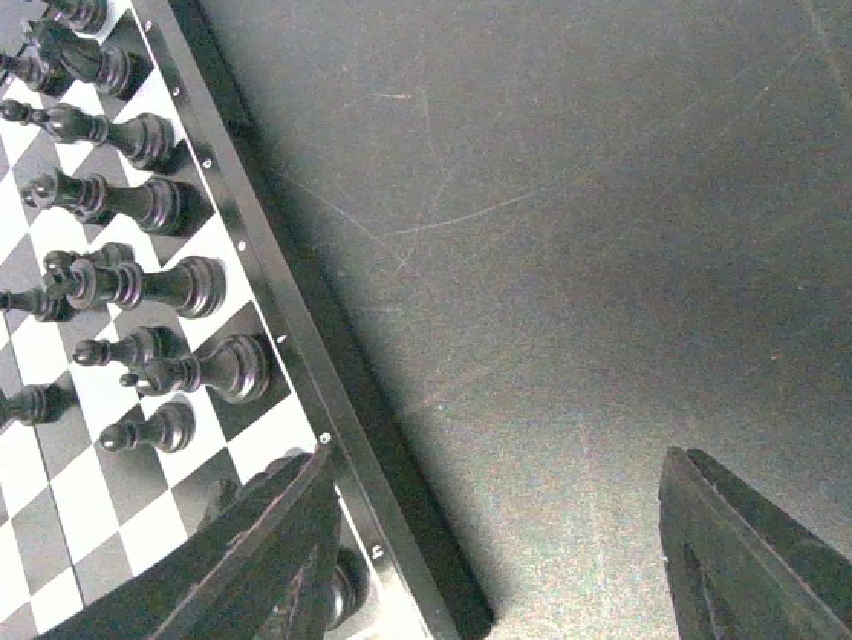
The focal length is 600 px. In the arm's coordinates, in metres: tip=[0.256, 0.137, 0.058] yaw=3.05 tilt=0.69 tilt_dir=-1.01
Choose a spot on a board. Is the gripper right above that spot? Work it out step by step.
Board: at (92, 516)
Going straight down, the gripper lands at: (597, 430)
Error right in the picture ≈ -0.178 m
Error up in the picture ≈ -0.043 m
Picture right, in the arm's axes = (cos(yaw), sin(yaw)) = (cos(3.05), sin(3.05)) = (-0.996, 0.091)
Picture up, in the arm's axes = (-sin(yaw), cos(yaw)) = (-0.091, -0.996)
Move = error right × picture right + error up × picture up = -0.178 × (-0.996, 0.091) + (-0.043) × (-0.091, -0.996) = (0.181, 0.027) m
Target = tip + move = (0.256, 0.137) + (0.181, 0.027) = (0.437, 0.164) m
Length of the move = √(0.181² + 0.027²) = 0.183 m
Lined up (within 0.02 m)? 0.183 ≥ 0.02, so no
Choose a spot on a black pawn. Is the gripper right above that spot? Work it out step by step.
Black pawn: at (170, 429)
Going straight down, the gripper lands at: (597, 430)
Error right in the picture ≈ -0.126 m
Error up in the picture ≈ -0.008 m
Picture right, in the arm's axes = (cos(yaw), sin(yaw)) = (cos(3.05), sin(3.05)) = (-0.996, 0.091)
Picture up, in the arm's axes = (-sin(yaw), cos(yaw)) = (-0.091, -0.996)
Move = error right × picture right + error up × picture up = -0.126 × (-0.996, 0.091) + (-0.008) × (-0.091, -0.996) = (0.126, -0.003) m
Target = tip + move = (0.256, 0.137) + (0.126, -0.003) = (0.382, 0.134) m
Length of the move = √(0.126² + (-0.003)²) = 0.126 m
Lined up (within 0.02 m)? 0.126 ≥ 0.02, so no
